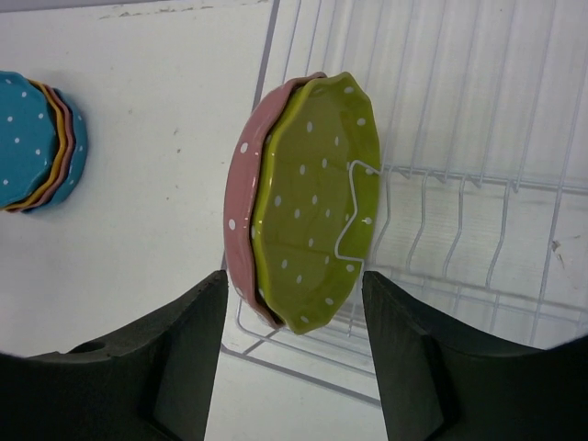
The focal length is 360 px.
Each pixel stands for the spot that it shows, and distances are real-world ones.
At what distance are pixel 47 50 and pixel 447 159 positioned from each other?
0.64 m

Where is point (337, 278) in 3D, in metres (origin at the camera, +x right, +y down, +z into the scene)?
(0.036, 0.052, 0.337)

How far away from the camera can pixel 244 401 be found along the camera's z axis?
1.346ft

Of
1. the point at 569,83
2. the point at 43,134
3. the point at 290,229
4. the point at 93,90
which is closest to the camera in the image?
the point at 290,229

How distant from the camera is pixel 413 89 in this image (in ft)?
1.20

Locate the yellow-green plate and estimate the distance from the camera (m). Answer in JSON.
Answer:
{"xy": [312, 203], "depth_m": 0.265}

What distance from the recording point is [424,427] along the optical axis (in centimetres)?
7.9

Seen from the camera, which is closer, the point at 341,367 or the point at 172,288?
the point at 341,367

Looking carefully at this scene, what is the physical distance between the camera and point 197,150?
1.504 ft

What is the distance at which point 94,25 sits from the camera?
543 mm

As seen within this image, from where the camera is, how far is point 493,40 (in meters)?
0.34

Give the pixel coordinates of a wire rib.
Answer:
(354,216)

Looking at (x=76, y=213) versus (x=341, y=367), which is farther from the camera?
(x=76, y=213)

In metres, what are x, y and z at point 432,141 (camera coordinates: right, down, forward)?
(0.132, -0.081, 0.355)

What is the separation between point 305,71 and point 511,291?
1.021 ft

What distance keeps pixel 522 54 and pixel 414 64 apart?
9.5 cm

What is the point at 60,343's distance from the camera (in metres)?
0.52

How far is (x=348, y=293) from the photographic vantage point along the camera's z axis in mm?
340

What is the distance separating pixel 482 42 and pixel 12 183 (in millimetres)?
605

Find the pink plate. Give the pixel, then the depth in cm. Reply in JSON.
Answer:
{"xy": [241, 197], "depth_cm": 20.5}
